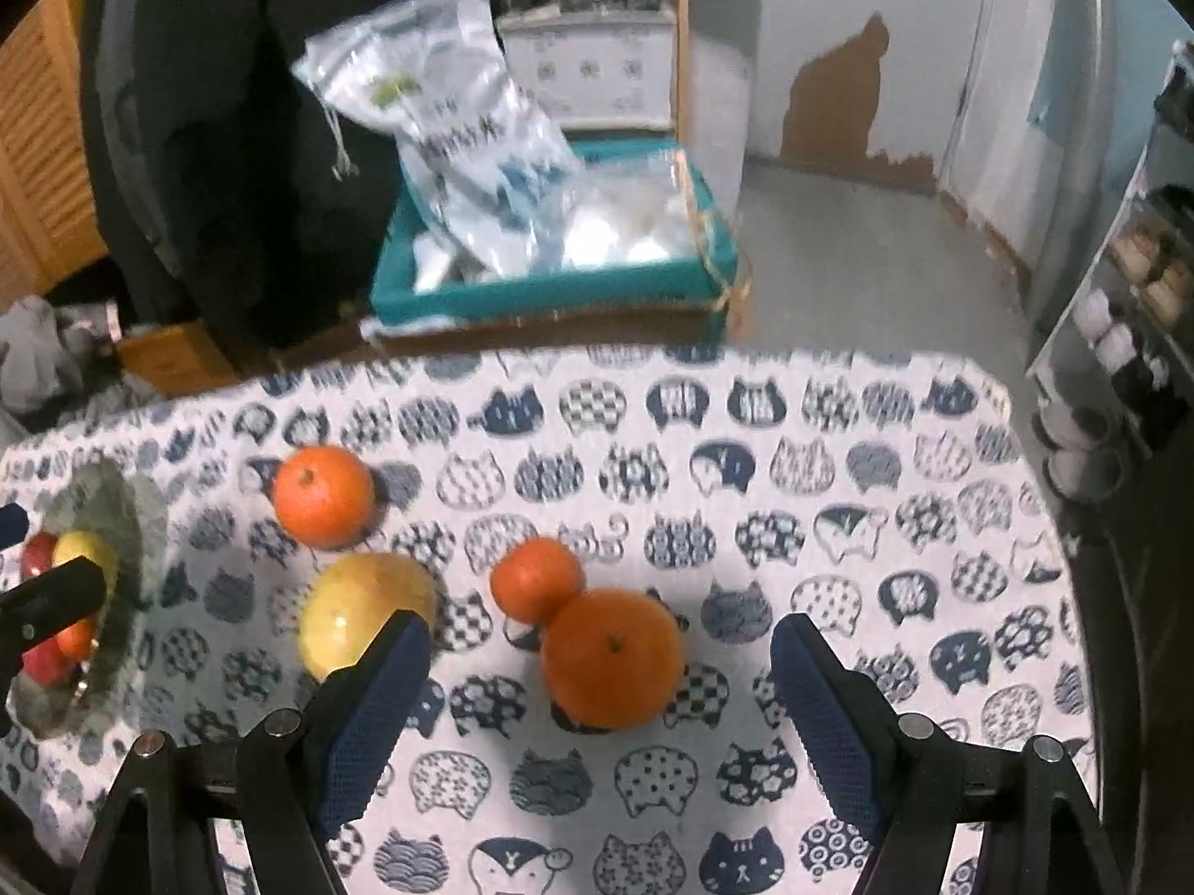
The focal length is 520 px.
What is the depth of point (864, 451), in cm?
29.7
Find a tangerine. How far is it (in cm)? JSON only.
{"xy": [534, 579], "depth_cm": 23.9}
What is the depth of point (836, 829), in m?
0.192
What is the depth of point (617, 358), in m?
0.323
